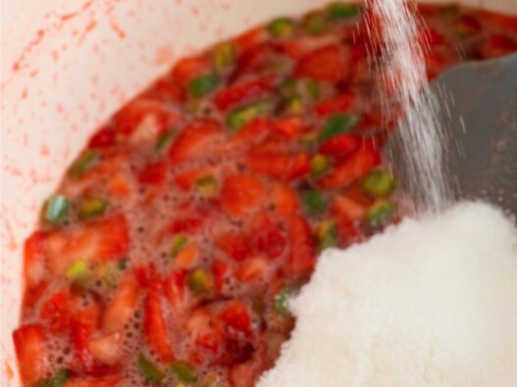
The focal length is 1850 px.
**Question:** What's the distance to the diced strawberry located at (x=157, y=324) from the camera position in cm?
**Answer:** approximately 51 cm

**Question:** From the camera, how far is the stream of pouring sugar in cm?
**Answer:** approximately 56 cm

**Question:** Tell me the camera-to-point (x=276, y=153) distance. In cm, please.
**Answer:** approximately 55 cm

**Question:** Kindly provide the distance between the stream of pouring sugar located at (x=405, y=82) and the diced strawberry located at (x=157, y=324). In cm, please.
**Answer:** approximately 11 cm

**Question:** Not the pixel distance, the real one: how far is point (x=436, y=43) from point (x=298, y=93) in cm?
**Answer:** approximately 5 cm

